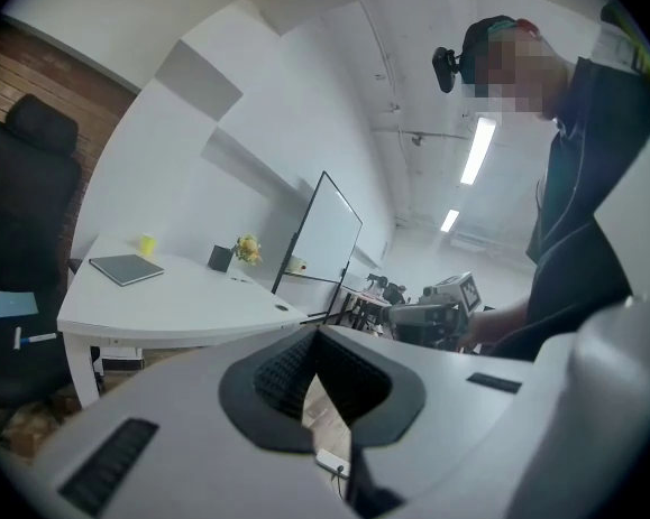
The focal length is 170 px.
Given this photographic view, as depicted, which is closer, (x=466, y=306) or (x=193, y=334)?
(x=466, y=306)

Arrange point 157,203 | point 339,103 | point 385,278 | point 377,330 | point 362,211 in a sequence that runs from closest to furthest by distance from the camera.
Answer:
point 157,203
point 339,103
point 362,211
point 377,330
point 385,278

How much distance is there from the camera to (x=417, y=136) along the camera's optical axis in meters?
1.718

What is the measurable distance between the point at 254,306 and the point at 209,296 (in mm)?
171

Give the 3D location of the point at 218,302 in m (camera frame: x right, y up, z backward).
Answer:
(-0.354, -0.149, -0.502)

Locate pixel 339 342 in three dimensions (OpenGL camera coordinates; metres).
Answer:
(0.009, -0.047, -0.092)

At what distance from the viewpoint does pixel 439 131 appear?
1709 mm

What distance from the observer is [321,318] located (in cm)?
295.1

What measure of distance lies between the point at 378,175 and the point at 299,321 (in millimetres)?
2968

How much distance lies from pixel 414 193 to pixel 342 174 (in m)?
2.687

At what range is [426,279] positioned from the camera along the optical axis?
179.29 inches

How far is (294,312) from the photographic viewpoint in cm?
75.1

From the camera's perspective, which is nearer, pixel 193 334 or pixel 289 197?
pixel 193 334

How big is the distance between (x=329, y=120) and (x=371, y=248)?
272.1cm

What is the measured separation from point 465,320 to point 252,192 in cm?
130.5

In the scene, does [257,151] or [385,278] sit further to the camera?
[385,278]

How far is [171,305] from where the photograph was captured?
33.9 centimetres

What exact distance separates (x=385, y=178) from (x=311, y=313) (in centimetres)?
297.5

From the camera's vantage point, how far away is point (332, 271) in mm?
1980

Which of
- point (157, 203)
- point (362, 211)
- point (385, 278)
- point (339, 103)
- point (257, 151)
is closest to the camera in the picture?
point (157, 203)

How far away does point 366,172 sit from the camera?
232.7 cm

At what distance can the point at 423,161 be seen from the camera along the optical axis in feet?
8.360

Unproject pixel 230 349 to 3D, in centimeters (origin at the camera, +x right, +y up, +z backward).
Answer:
(-4.2, -4.2, -6.7)
